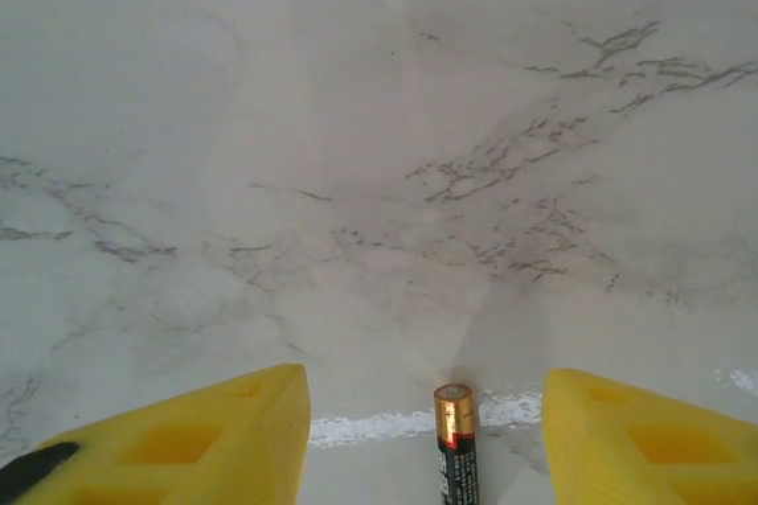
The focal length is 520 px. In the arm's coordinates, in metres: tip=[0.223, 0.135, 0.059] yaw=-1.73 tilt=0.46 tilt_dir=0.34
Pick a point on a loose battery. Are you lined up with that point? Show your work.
Loose battery: pixel (457, 452)
Going straight down, the gripper lands at: (468, 319)
Error right in the picture ≈ -0.002 m
Error up in the picture ≈ -0.035 m
Picture right, in the arm's axes = (cos(yaw), sin(yaw)) = (cos(-1.73), sin(-1.73)) = (-0.159, -0.987)
Picture up, in the arm's axes = (-sin(yaw), cos(yaw)) = (0.987, -0.159)
Move = error right × picture right + error up × picture up = -0.002 × (-0.159, -0.987) + (-0.035) × (0.987, -0.159) = (-0.034, 0.008) m
Goal = tip + move = (0.223, 0.135) + (-0.034, 0.008) = (0.189, 0.143) m
Length of the move = √((-0.034)² + 0.008²) = 0.035 m
Lined up (within 0.02 m)? 0.035 ≥ 0.02, so no
